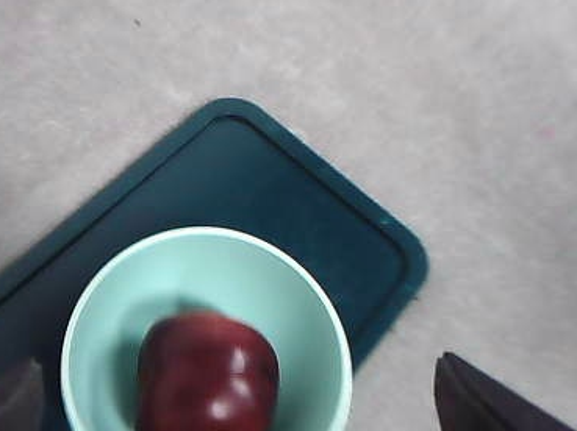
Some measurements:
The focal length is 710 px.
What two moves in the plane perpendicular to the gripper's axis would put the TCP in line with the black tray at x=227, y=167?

1cm left / 5cm down

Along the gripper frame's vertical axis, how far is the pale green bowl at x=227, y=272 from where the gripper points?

8cm down

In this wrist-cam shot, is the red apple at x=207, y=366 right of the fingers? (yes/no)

no

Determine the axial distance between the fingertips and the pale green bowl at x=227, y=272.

about 21cm

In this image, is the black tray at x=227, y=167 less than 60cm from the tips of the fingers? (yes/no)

yes

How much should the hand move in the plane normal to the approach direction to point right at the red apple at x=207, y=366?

2cm left / 10cm down

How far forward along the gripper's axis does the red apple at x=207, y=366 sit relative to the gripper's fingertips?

about 15cm

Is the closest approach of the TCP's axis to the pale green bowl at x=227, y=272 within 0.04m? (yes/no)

no

